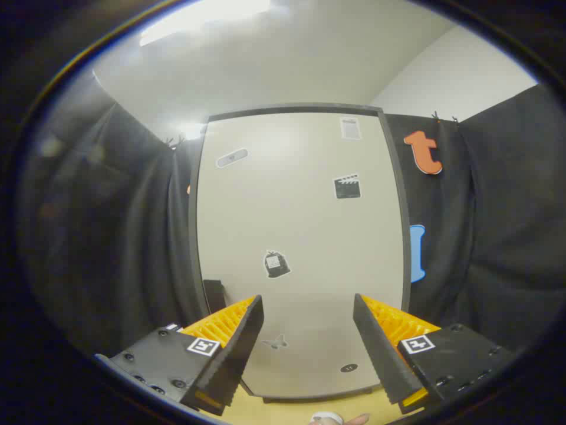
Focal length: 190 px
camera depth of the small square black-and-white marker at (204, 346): 6.4 cm.
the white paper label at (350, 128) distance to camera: 29.5 cm.
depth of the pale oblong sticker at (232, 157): 30.3 cm.
